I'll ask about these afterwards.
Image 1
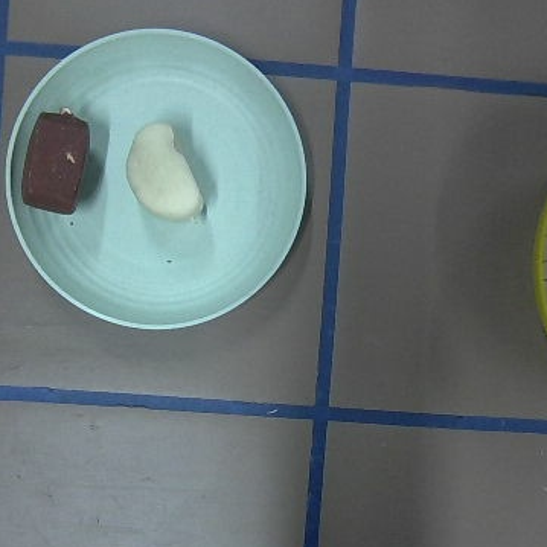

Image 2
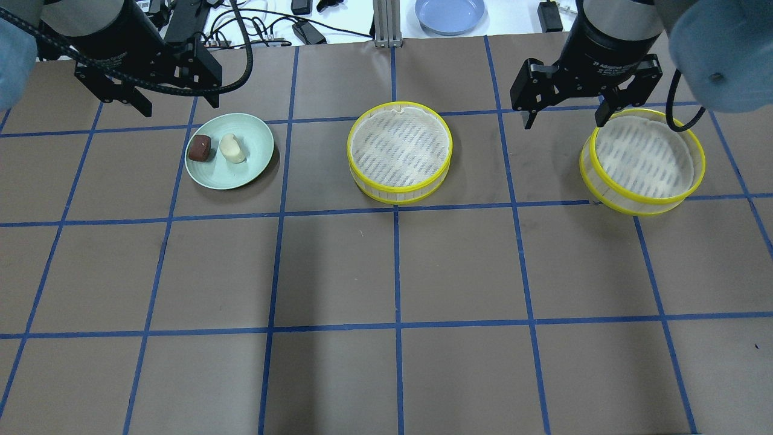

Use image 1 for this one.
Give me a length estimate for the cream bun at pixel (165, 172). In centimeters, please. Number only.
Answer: 6.3
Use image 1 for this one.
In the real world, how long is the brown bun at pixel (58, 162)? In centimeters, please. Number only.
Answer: 6.4
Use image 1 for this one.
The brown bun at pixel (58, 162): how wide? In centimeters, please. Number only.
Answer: 3.5
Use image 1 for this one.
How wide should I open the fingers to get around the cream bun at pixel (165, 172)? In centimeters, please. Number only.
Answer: 4.0
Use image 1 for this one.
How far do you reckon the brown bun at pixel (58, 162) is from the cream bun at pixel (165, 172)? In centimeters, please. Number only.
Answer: 6.8
